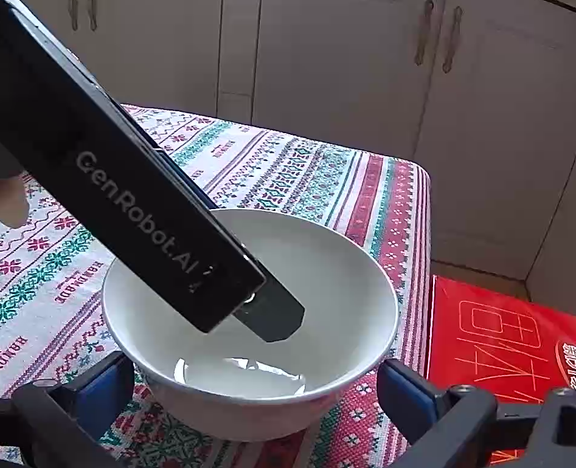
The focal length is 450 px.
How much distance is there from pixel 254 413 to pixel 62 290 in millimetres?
158

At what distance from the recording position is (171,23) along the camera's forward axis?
0.941 m

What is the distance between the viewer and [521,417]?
88mm

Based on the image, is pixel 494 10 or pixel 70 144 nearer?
pixel 70 144

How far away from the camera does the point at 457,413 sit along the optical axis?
0.285ft

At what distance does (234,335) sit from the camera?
0.186m

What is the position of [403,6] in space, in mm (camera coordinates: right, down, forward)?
(240, -463, 820)

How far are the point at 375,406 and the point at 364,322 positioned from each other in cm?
4.9

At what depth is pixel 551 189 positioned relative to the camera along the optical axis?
3.040ft

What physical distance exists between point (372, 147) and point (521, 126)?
345mm

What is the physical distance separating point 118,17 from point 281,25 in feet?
1.320

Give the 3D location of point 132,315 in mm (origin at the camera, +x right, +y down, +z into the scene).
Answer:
(-55, 29, 153)

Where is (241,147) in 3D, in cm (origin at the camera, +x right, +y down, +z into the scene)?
(-4.3, -8.1, 41.5)

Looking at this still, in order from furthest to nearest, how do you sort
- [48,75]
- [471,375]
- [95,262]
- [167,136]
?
1. [167,136]
2. [95,262]
3. [471,375]
4. [48,75]

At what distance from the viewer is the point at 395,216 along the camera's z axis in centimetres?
33.3

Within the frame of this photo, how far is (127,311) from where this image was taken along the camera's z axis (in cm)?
15.1

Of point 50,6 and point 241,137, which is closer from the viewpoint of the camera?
point 241,137

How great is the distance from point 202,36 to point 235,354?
92.5 centimetres

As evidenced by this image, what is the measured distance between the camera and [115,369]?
118mm

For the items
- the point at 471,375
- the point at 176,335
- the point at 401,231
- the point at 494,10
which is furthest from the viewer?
the point at 494,10

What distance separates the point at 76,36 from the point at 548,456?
1227 mm

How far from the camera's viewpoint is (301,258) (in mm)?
194

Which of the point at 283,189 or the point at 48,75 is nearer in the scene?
the point at 48,75
